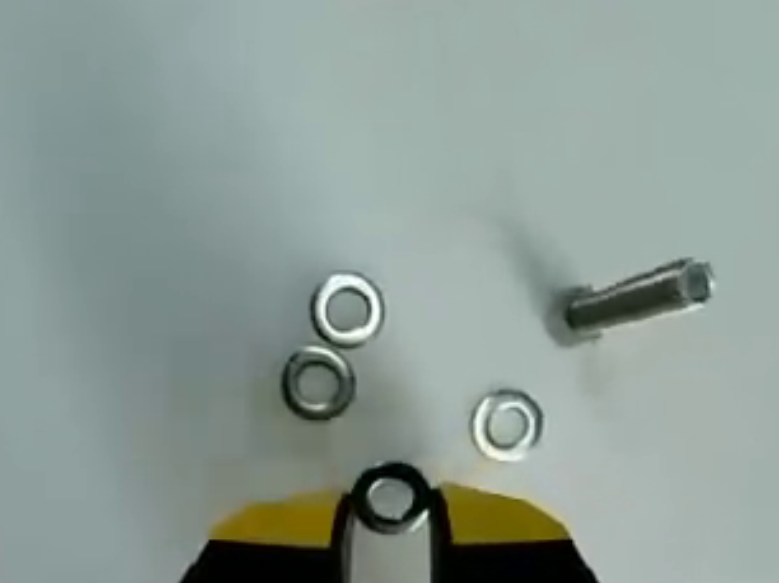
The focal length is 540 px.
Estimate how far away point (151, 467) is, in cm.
12.8
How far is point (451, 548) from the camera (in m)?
0.079
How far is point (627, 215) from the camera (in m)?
0.146
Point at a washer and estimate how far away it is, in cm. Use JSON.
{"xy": [344, 281], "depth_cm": 13.9}
